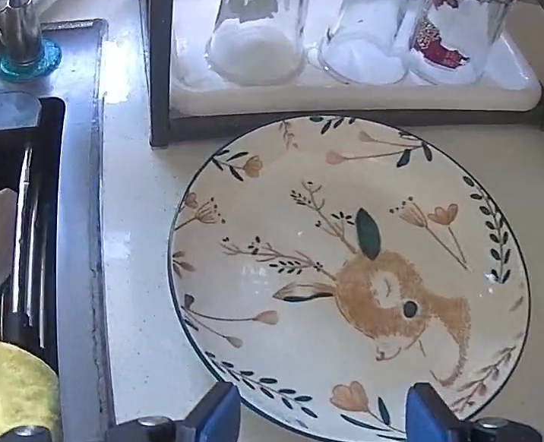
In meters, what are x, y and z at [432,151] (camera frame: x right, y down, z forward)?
(0.093, -0.041, 0.321)

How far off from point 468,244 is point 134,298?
0.606 ft

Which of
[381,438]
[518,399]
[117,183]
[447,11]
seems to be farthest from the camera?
[447,11]

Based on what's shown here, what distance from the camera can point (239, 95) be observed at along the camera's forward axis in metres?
0.331

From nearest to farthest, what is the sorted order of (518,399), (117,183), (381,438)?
1. (381,438)
2. (518,399)
3. (117,183)

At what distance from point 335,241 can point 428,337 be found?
7.1cm

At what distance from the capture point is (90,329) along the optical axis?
264 mm

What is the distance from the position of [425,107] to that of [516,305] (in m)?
0.149

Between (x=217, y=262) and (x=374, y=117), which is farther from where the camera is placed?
(x=374, y=117)

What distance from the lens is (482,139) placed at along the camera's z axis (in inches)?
14.81

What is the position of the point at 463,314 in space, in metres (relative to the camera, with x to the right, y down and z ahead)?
(0.102, 0.049, 0.290)

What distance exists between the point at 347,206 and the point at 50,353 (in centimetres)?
17.9

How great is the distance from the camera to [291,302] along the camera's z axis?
28.0 cm

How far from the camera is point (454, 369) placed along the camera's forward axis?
0.884 ft

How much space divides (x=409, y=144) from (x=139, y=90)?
0.171 m

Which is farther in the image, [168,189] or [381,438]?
[168,189]

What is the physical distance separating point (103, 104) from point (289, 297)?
17.2cm

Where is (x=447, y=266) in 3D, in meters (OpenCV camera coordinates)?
(0.098, 0.025, 0.306)

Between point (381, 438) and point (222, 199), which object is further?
point (222, 199)

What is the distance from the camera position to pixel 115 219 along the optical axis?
300 mm

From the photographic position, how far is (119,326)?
10.54 inches

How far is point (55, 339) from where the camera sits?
0.886 ft

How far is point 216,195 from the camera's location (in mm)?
294
